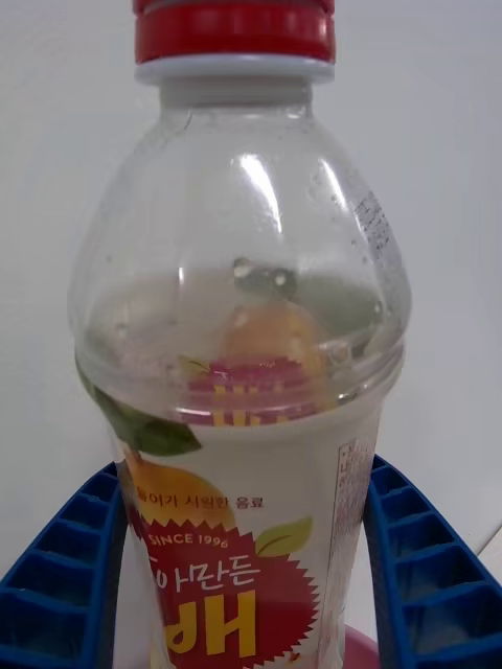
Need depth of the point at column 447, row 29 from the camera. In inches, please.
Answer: Roughly 10.6 inches.
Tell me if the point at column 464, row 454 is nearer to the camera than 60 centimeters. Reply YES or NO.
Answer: YES.
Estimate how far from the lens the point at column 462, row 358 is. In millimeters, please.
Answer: It's roughly 378 millimeters from the lens.
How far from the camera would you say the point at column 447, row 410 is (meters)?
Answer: It's roughly 0.381 meters from the lens.
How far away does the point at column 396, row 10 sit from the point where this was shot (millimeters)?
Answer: I'd estimate 239 millimeters.
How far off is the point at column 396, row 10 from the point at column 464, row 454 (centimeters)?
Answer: They're about 39.1 centimeters apart.
